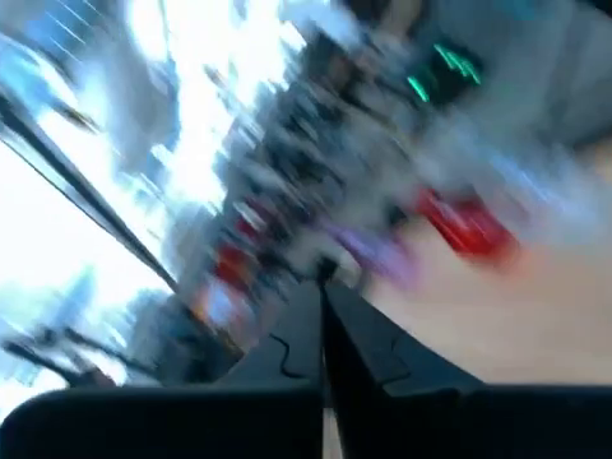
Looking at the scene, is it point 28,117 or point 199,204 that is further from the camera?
point 199,204

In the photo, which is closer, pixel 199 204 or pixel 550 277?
pixel 550 277

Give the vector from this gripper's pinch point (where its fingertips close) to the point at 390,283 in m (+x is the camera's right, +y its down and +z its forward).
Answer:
(0.132, 0.071, 0.578)

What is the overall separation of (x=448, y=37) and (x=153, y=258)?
10.326 ft

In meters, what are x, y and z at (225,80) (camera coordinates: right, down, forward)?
(-0.734, -1.339, 3.698)

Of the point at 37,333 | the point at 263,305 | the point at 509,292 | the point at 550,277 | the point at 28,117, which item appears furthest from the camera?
the point at 37,333

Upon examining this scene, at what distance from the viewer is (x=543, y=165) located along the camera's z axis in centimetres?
32.4

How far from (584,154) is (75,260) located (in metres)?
3.67

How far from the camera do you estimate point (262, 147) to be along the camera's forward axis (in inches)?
153.97

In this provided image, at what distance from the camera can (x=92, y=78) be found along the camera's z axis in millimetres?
3116

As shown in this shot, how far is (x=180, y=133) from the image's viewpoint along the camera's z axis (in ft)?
12.13

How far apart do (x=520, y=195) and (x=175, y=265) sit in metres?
3.89

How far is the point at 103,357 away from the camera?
3267 millimetres

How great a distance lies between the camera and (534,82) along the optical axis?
2.48 m

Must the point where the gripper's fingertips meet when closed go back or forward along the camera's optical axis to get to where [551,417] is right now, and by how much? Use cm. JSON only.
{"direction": "back", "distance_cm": 7.3}

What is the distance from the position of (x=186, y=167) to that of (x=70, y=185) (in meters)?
1.00

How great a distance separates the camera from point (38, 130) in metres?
2.95

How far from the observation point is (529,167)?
0.33 metres

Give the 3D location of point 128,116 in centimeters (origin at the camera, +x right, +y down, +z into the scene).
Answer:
(-149.3, -94.5, 339.6)

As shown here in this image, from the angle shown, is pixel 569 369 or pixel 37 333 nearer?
pixel 569 369

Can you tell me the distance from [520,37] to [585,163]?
10.439ft

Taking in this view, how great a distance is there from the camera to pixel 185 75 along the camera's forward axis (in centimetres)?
356.6

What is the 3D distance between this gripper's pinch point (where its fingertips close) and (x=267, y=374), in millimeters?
52

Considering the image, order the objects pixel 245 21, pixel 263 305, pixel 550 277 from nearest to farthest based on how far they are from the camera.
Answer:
pixel 550 277 → pixel 263 305 → pixel 245 21

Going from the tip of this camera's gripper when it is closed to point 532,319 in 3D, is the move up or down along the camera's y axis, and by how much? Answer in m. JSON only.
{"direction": "down", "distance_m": 0.057}

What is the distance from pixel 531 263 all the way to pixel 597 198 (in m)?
0.10

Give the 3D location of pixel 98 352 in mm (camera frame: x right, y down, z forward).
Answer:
(-1680, 996, 3274)
